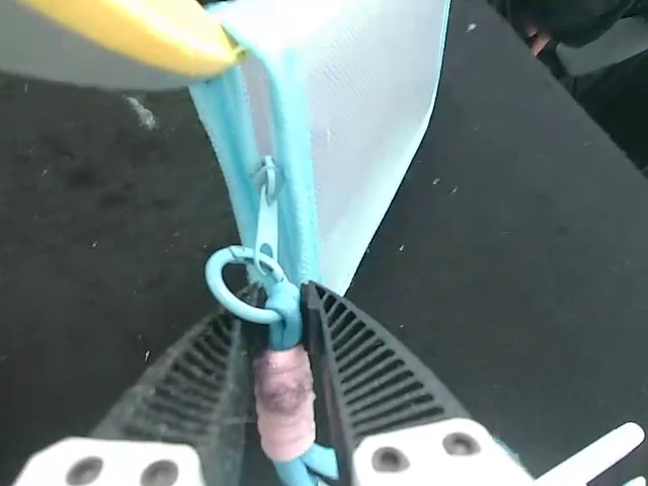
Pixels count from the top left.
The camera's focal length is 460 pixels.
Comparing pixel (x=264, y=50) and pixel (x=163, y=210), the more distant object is pixel (x=163, y=210).
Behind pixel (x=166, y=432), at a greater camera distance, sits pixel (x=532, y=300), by 17.5cm.
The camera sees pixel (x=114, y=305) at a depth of 18.2cm.
